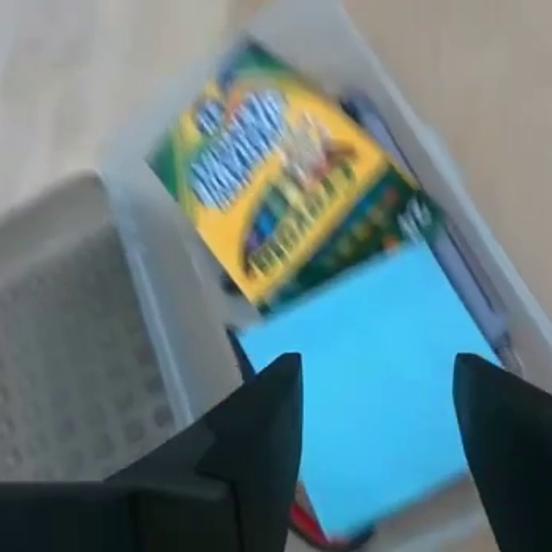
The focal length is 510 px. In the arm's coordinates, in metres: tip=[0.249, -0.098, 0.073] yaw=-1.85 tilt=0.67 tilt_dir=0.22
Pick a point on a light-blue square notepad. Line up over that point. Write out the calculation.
Light-blue square notepad: at (388, 372)
Going straight down, the gripper lands at: (431, 387)
Error right in the image ≈ -0.014 m
Error up in the image ≈ 0.005 m
Image right, in the arm's axes = (cos(yaw), sin(yaw)) = (cos(-1.85), sin(-1.85)) = (-0.276, -0.961)
Image up, in the arm's axes = (-sin(yaw), cos(yaw)) = (0.961, -0.276)
Move = error right × image right + error up × image up = -0.014 × (-0.276, -0.961) + 0.005 × (0.961, -0.276) = (0.009, 0.012) m
Target = tip + move = (0.249, -0.098) + (0.009, 0.012) = (0.258, -0.086) m
Distance to move = √(0.009² + 0.012²) = 0.015 m
Lined up already (within 0.02 m)? 0.015 < 0.02, so yes
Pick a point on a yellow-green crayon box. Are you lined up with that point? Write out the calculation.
Yellow-green crayon box: at (276, 187)
Going straight down, the gripper lands at: (431, 387)
Error right in the image ≈ -0.052 m
Error up in the image ≈ 0.072 m
Image right, in the arm's axes = (cos(yaw), sin(yaw)) = (cos(-1.85), sin(-1.85)) = (-0.276, -0.961)
Image up, in the arm's axes = (-sin(yaw), cos(yaw)) = (0.961, -0.276)
Move = error right × image right + error up × image up = -0.052 × (-0.276, -0.961) + 0.072 × (0.961, -0.276) = (0.084, 0.030) m
Target = tip + move = (0.249, -0.098) + (0.084, 0.030) = (0.333, -0.068) m
Distance to move = √(0.084² + 0.030²) = 0.089 m
Lined up (within 0.02 m)? 0.089 ≥ 0.02, so no
